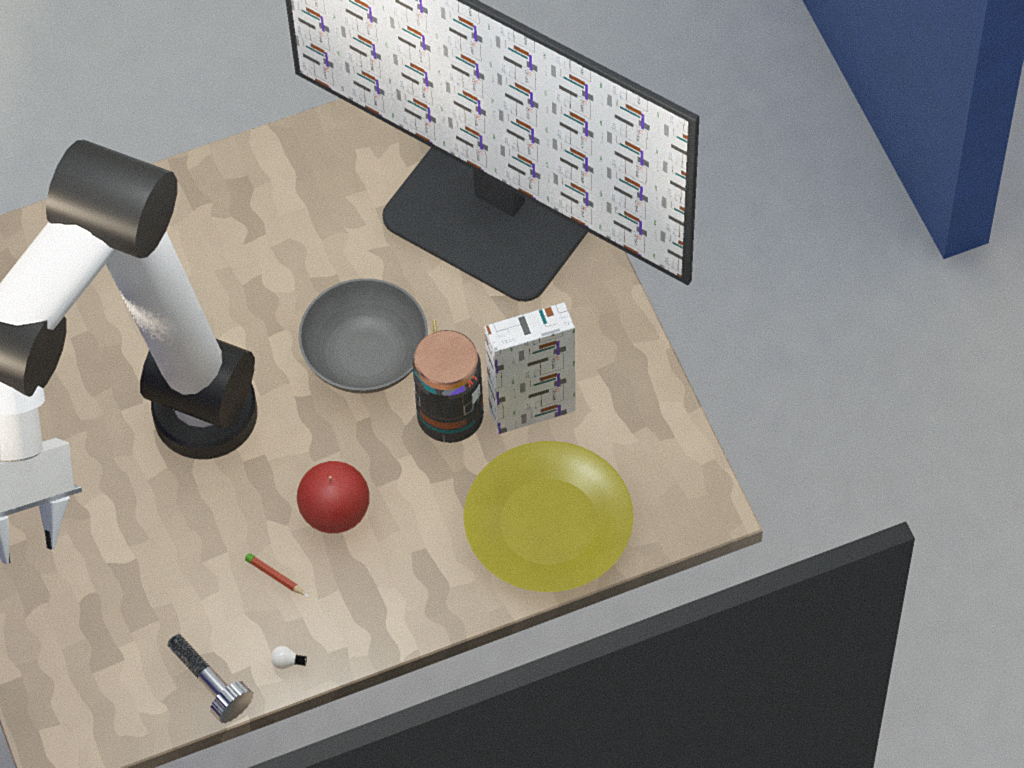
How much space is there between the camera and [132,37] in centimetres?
522.9

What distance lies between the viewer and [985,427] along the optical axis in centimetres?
486.5

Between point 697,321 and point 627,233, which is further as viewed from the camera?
point 697,321

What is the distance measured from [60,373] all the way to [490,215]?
535 mm

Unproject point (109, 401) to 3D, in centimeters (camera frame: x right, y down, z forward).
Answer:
(-46.1, 2.0, 391.2)

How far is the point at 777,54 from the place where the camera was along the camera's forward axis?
5.19 m

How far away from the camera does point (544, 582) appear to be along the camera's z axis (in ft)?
12.37

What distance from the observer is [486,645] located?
4.71 metres

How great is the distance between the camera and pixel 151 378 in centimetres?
378.8

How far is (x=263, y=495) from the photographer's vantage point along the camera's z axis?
12.624 ft

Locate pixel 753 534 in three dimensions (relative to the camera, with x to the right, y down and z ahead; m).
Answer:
(0.270, 0.168, 3.813)

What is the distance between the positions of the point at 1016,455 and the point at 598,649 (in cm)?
176.1

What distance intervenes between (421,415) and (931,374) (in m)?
1.28

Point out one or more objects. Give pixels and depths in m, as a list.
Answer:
- bolt [222, 692]: 3.678 m
- pencil [274, 574]: 3.788 m

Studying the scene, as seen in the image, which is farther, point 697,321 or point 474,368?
point 697,321

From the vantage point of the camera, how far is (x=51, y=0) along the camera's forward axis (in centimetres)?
526.7

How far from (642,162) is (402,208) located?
411 mm

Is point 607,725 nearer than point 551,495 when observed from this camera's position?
Yes
